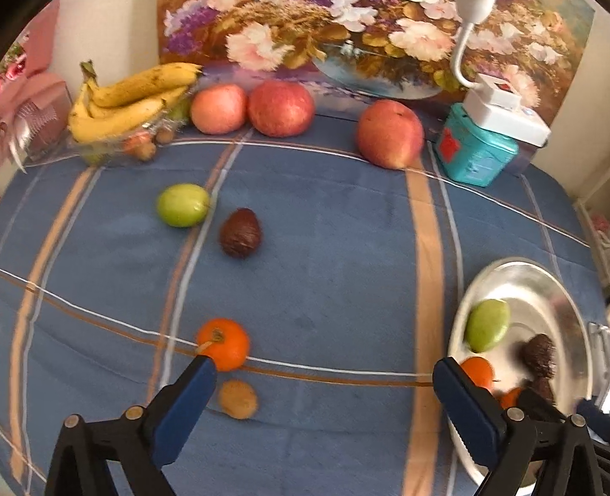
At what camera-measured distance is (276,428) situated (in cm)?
14.4

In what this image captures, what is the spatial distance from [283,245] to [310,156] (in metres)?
0.115

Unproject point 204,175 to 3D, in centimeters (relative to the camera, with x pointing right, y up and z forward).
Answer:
(-10.3, 7.6, 24.7)

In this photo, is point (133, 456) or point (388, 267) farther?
point (388, 267)

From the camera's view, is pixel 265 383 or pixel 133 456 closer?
pixel 133 456

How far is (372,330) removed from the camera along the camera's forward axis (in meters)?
0.181

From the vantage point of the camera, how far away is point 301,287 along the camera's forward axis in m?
0.195

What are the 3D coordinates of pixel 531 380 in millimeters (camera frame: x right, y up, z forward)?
(222, -123, 158)

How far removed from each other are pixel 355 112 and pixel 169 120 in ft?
0.754

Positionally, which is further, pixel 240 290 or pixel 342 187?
pixel 342 187

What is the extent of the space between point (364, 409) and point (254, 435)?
0.259ft

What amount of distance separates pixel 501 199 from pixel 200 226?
35.9cm

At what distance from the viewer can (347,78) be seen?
0.275 metres

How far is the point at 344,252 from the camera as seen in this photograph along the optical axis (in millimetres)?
211

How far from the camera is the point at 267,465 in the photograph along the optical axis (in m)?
0.129

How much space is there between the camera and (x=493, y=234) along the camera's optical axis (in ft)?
0.772

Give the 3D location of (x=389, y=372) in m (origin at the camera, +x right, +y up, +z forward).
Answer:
(0.061, -0.089, 0.166)

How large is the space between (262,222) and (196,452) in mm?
191

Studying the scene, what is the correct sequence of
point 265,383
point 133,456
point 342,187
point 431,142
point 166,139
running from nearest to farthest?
1. point 133,456
2. point 265,383
3. point 342,187
4. point 166,139
5. point 431,142

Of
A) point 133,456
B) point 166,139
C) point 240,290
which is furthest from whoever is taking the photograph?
point 166,139

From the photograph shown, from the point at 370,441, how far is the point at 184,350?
14.9 cm

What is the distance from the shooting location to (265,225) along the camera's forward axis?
220 mm

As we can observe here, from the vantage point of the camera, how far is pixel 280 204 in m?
0.231
